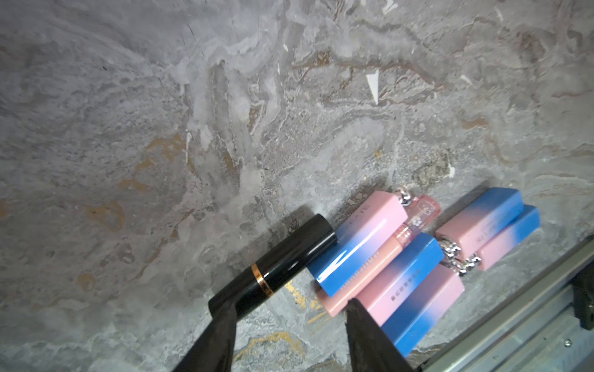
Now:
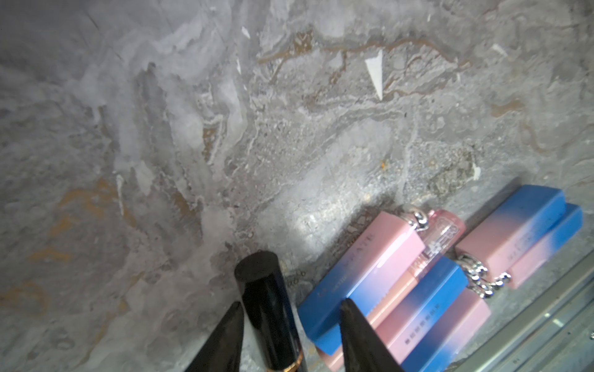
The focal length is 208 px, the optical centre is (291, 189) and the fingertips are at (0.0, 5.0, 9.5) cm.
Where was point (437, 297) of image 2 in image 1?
[418, 264]
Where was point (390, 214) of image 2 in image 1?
[382, 191]
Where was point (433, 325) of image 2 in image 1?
[415, 288]
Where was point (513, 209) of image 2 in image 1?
[481, 204]
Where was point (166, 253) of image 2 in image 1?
[211, 197]
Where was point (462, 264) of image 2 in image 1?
[440, 243]
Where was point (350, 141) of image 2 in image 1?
[353, 132]
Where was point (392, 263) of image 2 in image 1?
[381, 226]
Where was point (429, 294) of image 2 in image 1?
[411, 260]
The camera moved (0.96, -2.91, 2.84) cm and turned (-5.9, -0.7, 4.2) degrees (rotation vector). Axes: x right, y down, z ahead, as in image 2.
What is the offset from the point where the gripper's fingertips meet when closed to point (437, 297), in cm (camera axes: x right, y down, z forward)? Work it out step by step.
In image 1: (418, 264)
Lens distortion: small
Corrected for the turn = (418, 264) rotated by (5.9, 0.7, -4.2) degrees = (422, 232)
Disparity in y = 232 - 297 = -65 px
Pixels from centre = 232 - 189 = 43 px
Depth = (focal length * move down - pixels from centre * move ahead) / disparity = (208 * (-2.91) - 43 * 2.84) / (-65) = (-605.28 - 122.12) / (-65) = -727.4 / (-65) = 11.2 cm
Right of the camera: about 7.9 cm
Down from the camera: about 5.4 cm
From the fingertips = (right, down, depth) - fingertips = (7.9, 5.4, 11.2) - (0.0, 5.0, 9.5) = (7.9, 0.4, 1.7) cm
Between the fingers? no
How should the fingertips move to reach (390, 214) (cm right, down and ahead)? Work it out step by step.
In image 1: (382, 191)
Lens distortion: small
Corrected for the turn = (382, 191) rotated by (5.9, 0.7, -4.2) degrees = (385, 163)
Disparity in y = 163 - 214 = -51 px
Pixels from centre = 163 - 189 = -26 px
Depth = (focal length * move down - pixels from centre * move ahead) / disparity = (208 * (-2.91) - (-26) * 2.84) / (-51) = (-605.28 - (-73.84)) / (-51) = -531.44 / (-51) = 10.4 cm
Right of the camera = (x - centre x) * depth / focal length = (390 - 291) * 10.4 / 208 = 5.0 cm
Down from the camera = (y - centre y) * depth / focal length = (214 - 189) * 10.4 / 208 = 1.2 cm
From the fingertips = (right, down, depth) - fingertips = (5.0, 1.2, 10.4) - (0.0, 5.0, 9.5) = (5.0, -3.8, 0.9) cm
Between the fingers? no
